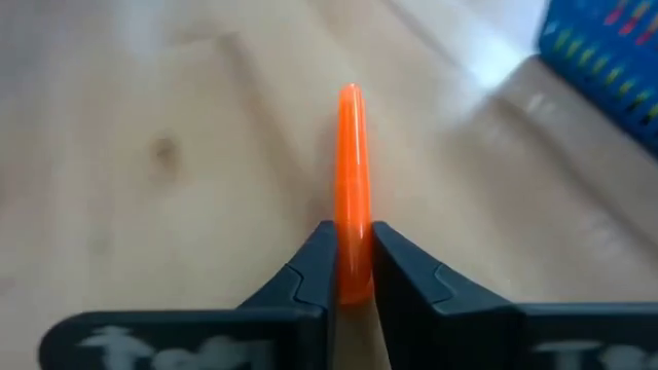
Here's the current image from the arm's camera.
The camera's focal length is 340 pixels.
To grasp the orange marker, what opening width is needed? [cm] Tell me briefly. Around 1.3 centimetres across.
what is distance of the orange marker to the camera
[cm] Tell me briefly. Depth: 11.8 centimetres.
